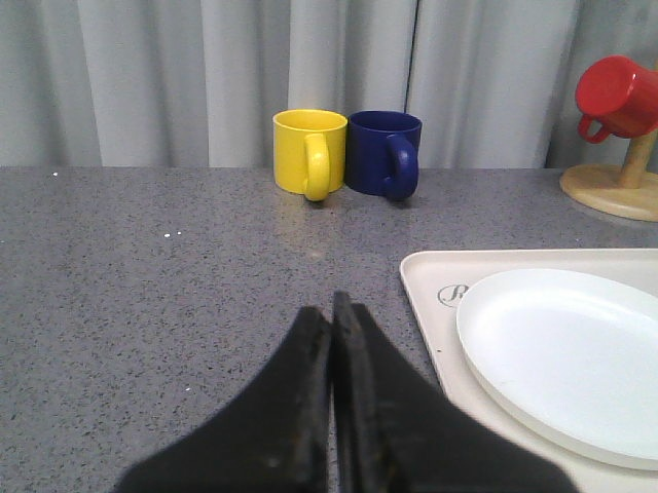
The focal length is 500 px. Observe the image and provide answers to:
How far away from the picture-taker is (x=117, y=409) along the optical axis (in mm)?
311

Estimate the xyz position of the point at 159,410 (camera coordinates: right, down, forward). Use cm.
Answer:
(-10.4, 11.4, 31.1)

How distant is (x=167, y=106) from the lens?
0.654 meters

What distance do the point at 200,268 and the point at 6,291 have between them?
153mm

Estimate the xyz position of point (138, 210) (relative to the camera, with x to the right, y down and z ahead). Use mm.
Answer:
(-209, -15, 551)

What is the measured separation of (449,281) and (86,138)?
0.507m

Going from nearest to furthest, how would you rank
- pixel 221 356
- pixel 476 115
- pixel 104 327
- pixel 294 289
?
pixel 221 356, pixel 104 327, pixel 294 289, pixel 476 115

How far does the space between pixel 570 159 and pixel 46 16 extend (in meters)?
0.703

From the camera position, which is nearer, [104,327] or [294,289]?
[104,327]

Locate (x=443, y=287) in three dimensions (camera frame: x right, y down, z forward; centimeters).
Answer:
(9.8, 5.5, 43.6)

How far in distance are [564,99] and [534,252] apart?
308mm

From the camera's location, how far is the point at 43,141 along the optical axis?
0.657 metres

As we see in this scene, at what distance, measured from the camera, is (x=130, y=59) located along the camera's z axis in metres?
0.605

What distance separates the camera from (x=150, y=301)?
40.7 centimetres

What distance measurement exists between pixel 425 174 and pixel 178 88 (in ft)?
1.113

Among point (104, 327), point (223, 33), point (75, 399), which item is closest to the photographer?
point (75, 399)

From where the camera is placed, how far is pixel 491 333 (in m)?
0.383

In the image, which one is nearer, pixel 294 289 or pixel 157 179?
pixel 294 289

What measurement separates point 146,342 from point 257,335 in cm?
7.9

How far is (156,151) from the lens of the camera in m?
0.665

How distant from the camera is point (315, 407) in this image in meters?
0.080

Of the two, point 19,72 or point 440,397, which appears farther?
point 19,72

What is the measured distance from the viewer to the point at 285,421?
0.229 feet
